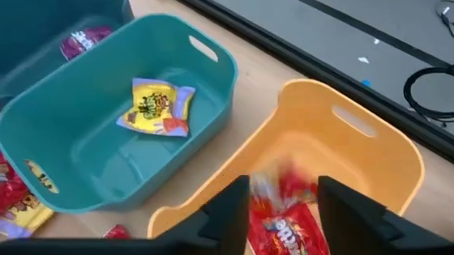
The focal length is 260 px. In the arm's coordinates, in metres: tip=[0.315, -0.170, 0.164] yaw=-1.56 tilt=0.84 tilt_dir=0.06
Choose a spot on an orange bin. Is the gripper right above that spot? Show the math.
Orange bin: pixel (320, 130)
Spot straight below the gripper: (279, 233)
Offset right in the picture ≈ 0.049 m
Offset up in the picture ≈ 0.104 m
Picture right, in the arm's axes = (cos(yaw), sin(yaw)) = (cos(-1.56), sin(-1.56)) = (0.011, -1.000)
Picture up, in the arm's axes = (-sin(yaw), cos(yaw)) = (1.000, 0.011)
Move = offset right · picture right + offset up · picture up = 0.049 · (0.011, -1.000) + 0.104 · (1.000, 0.011) = (0.105, -0.048) m
Goal = tip + move = (0.315, -0.170) + (0.105, -0.048) = (0.420, -0.218) m
Length of the move = √(0.105² + (-0.048)²) = 0.115 m
Lined up (within 0.02 m)? 0.115 ≥ 0.02, so no
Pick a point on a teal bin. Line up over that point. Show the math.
Teal bin: pixel (106, 163)
Spot straight below the gripper: (279, 233)
Offset right in the picture ≈ -0.191 m
Offset up in the picture ≈ 0.075 m
Picture right, in the arm's axes = (cos(yaw), sin(yaw)) = (cos(-1.56), sin(-1.56)) = (0.011, -1.000)
Picture up, in the arm's axes = (-sin(yaw), cos(yaw)) = (1.000, 0.011)
Move = offset right · picture right + offset up · picture up = -0.191 · (0.011, -1.000) + 0.075 · (1.000, 0.011) = (0.073, 0.192) m
Goal = tip + move = (0.315, -0.170) + (0.073, 0.192) = (0.388, 0.022) m
Length of the move = √(0.073² + 0.192²) = 0.205 m
Already lined up (within 0.02 m)? 0.205 ≥ 0.02, so no
